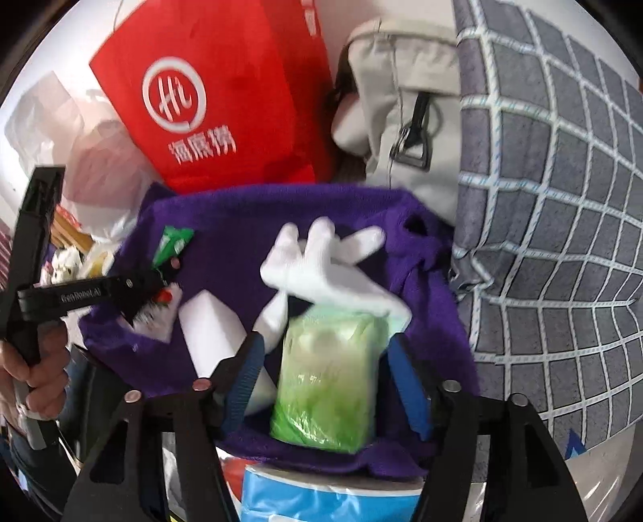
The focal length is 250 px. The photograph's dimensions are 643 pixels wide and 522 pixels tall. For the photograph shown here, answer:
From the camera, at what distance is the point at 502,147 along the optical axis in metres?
0.088

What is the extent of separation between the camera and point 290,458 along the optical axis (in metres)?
0.104

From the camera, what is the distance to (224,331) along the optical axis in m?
0.139

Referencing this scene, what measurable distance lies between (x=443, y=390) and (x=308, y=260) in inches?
3.95

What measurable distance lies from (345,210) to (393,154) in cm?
6.5

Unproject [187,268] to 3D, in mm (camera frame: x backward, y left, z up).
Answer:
(-235, 148, 6)

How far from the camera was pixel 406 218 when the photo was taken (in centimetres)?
14.6

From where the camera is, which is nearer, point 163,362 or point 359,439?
point 359,439

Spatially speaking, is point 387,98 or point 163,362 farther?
point 163,362

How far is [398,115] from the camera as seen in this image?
0.159 m

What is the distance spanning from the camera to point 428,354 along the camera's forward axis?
0.410 ft

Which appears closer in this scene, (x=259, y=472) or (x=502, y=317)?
(x=259, y=472)

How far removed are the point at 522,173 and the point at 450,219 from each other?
0.094 m

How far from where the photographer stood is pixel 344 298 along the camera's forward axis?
133 mm

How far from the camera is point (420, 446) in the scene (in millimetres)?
92

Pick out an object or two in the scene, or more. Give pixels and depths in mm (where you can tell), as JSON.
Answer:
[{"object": "white glove", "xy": [322, 265], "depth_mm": 141}, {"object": "beige backpack", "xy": [402, 100], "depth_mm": 149}, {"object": "green tissue pack", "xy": [330, 374], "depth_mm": 123}, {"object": "blue-white pack", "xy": [322, 498]}, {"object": "white foam block", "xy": [213, 321], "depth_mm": 141}, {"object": "purple towel", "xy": [225, 225], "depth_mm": 252}]

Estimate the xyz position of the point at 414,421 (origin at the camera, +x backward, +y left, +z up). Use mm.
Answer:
(-72, -31, -52)

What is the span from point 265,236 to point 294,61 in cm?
16.5
